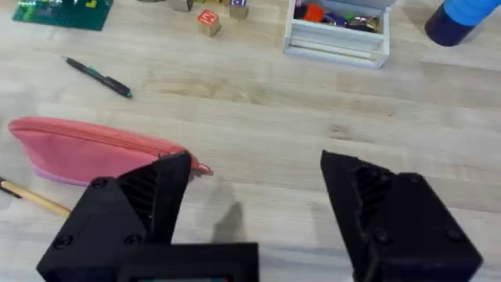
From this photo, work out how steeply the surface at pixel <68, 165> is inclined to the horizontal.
65 deg

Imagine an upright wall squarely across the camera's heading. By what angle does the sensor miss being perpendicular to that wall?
21 deg

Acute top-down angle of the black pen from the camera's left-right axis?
30 deg

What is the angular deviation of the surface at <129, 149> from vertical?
65 deg

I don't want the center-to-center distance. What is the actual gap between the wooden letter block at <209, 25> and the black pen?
16.6 centimetres

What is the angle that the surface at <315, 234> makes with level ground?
0 deg

